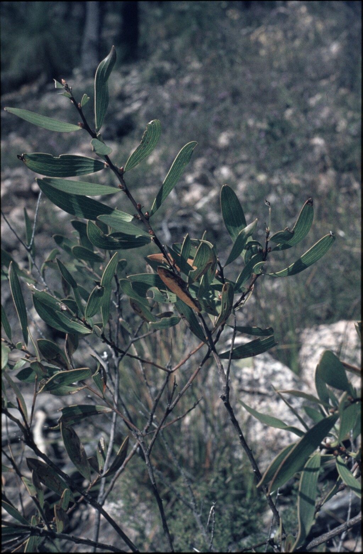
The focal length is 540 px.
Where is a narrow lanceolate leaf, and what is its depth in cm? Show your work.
Location: (102, 88)
Endpoints: (96, 131), (113, 46)
Span in the image = √((113 − 96)² + (131 − 46)²) = 87 px
Actual span ≈ 6.9 cm
Depth = focal length × actual span ÷ span in the image = 540 × 6.9 ÷ 87 = 42.8 cm
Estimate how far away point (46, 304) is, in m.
0.468
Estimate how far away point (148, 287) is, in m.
0.491
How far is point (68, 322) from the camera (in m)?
0.476
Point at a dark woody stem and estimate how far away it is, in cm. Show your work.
Location: (120, 181)
Endpoints: (62, 80), (176, 272)
Span in the image = √((176 − 62)² + (272 − 80)²) = 223 px
Actual span ≈ 18.3 cm
Depth = focal length × actual span ÷ span in the image = 540 × 18.3 ÷ 223 = 44.3 cm
